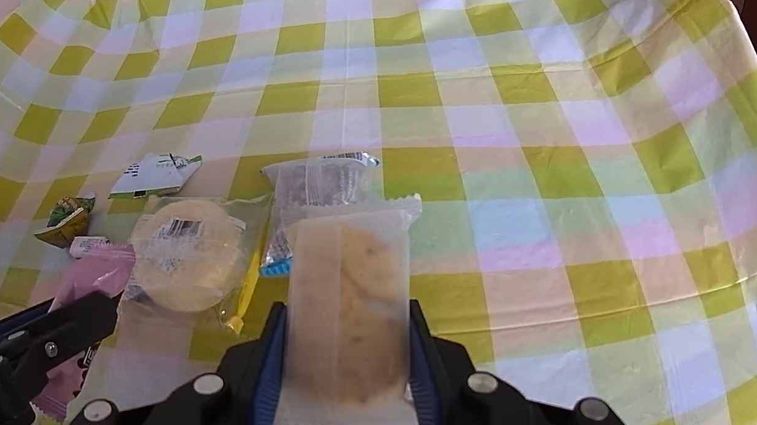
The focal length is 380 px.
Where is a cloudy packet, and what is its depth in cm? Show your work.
Position in the image: (348, 300)
Edge pixels: (288, 312), (408, 314)
Apparent span = sqrt((408 - 288)**2 + (314 - 312)**2) = 120 px
Actual span ~ 3.6 cm
Depth = focal length * actual span / apparent span = 380 * 3.6 / 120 = 11.4 cm
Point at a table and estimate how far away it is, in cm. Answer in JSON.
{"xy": [533, 121], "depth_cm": 29.1}
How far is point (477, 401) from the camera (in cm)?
7.1
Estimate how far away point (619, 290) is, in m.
0.191
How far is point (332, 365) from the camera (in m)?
0.100
